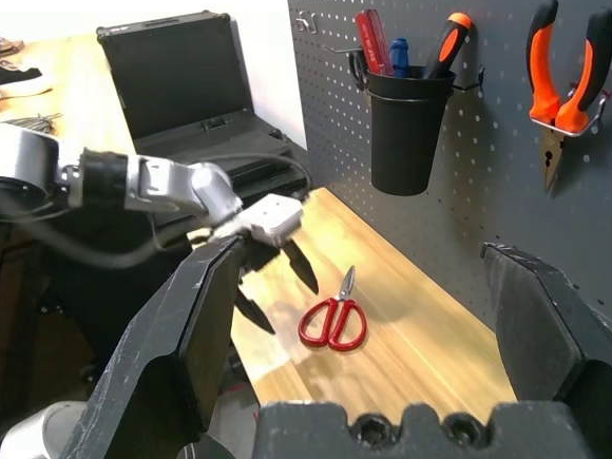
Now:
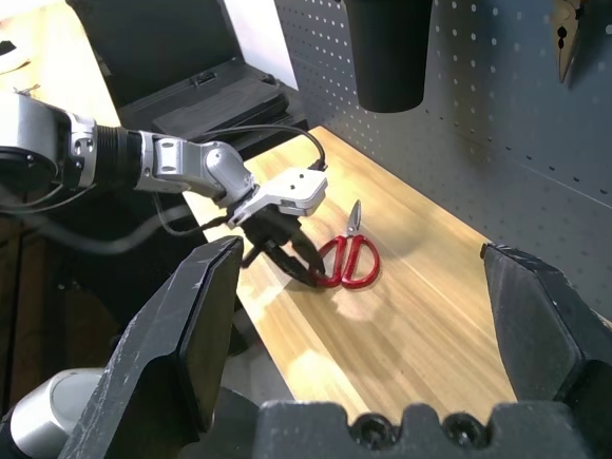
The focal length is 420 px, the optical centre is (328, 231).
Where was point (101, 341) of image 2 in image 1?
[70, 369]
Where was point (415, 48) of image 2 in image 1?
[426, 146]
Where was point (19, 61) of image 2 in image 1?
[42, 87]
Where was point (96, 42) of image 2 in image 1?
[118, 79]
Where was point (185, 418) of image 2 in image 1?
on the gripper
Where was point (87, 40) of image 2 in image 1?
[110, 76]
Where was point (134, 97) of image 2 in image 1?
[147, 132]
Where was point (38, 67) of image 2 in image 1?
[60, 95]
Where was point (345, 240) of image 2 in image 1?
[336, 302]
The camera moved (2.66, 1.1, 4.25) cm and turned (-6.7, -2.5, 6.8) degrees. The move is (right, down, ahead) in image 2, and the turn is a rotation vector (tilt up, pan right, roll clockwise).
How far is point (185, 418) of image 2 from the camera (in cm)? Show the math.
In image 1: it moves with the camera, so can't triangulate
Depth by eye ≈ 8.7 cm
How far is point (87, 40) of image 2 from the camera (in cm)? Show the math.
In image 1: (110, 76)
Lens distortion: small
With the camera's turn undone = (110, 76) rotated by (6.7, 2.5, -6.8) degrees = (103, 49)
Shift in x = 103 − 87 = 16 px
Pixels from centre = 103 − 328 = -225 px
Depth = (focal length × move right − pixels from centre × move ahead) / shift = (420 × 2.66 − (-225) × 4.25) / 16 = (1117.2 − (-956.25)) / 16 = 2073.45 / 16 = 129.6 cm
